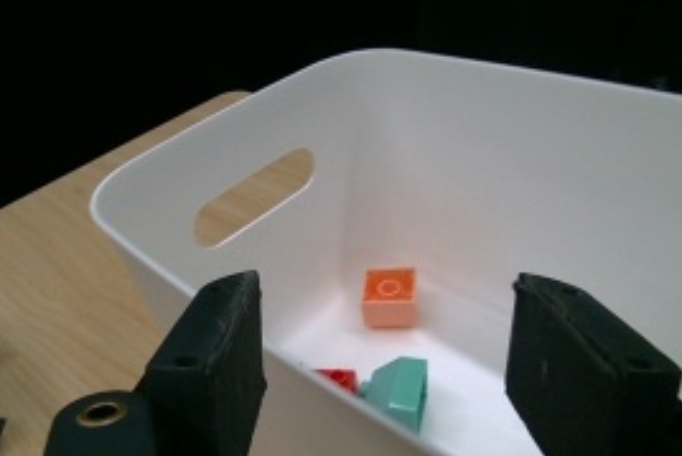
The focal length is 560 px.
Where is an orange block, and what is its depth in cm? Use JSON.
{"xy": [390, 304], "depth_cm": 32.2}
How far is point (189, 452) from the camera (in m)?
0.074
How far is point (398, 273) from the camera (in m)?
0.338
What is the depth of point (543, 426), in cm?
8.8
